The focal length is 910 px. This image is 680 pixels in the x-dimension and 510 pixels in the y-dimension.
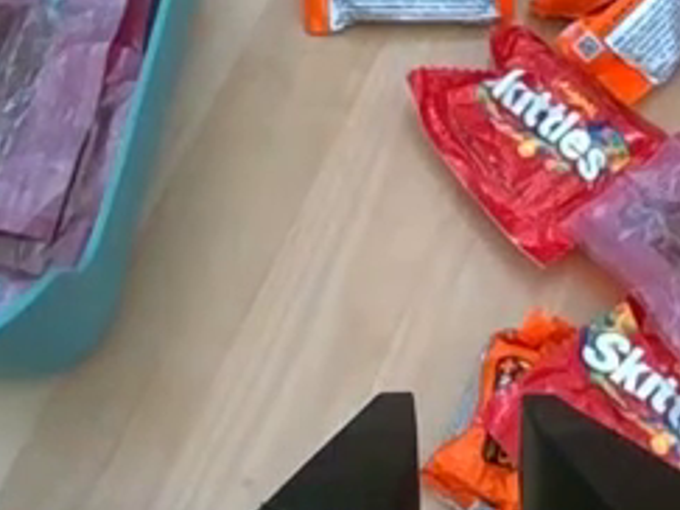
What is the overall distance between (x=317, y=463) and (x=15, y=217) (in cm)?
24.5

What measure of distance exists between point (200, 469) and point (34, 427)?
5.6cm

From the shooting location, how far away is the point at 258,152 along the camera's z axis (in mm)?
322

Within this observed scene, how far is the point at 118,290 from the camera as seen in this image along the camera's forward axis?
0.29 metres

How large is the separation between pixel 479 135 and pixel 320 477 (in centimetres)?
23.5

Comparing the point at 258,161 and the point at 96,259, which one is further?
the point at 258,161

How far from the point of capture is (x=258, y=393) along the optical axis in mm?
290

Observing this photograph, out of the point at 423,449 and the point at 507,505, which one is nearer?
the point at 507,505

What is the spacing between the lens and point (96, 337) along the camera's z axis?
289mm

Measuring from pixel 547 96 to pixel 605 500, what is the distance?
0.796 feet

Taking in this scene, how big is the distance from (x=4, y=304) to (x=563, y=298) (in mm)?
180

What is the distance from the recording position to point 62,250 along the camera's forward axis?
0.983 feet

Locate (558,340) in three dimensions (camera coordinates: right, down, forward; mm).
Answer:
(67, 26, 274)

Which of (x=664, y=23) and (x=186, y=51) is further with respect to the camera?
(x=186, y=51)

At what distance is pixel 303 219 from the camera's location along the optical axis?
1.021 ft

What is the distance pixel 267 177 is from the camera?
318 mm

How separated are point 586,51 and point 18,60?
196 millimetres

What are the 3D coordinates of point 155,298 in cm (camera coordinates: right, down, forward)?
(-6.1, 1.5, 30.6)

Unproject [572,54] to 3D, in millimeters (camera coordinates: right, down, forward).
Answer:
(81, -69, 311)

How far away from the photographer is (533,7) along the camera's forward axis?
1.077 feet

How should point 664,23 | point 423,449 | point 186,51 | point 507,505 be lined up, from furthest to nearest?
point 186,51 → point 664,23 → point 423,449 → point 507,505

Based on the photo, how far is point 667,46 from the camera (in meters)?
0.31

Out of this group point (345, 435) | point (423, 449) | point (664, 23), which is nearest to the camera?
point (345, 435)
